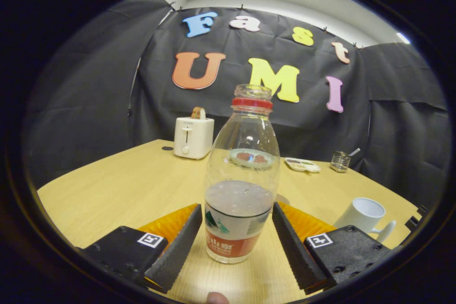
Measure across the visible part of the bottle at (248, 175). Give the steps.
Actual size ~ 6.0 cm
Endpoints: (207, 169), (278, 180)
Apparent size = sqrt((278 - 207)**2 + (180 - 169)**2) = 72 px
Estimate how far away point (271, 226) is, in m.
0.226
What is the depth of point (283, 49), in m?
0.754
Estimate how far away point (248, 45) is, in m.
0.743
